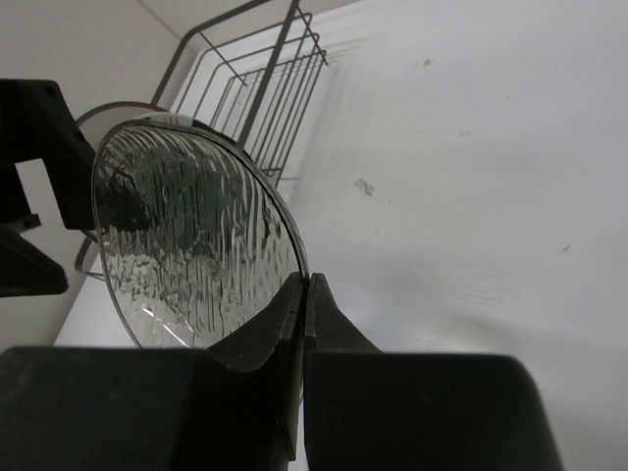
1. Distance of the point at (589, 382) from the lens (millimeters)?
252
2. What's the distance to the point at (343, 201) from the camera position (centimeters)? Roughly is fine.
43
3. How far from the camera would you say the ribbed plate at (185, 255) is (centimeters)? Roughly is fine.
18
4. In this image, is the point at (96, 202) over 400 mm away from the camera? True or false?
false
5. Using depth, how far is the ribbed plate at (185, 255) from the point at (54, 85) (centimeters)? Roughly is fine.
17
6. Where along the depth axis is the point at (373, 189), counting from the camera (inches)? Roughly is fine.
16
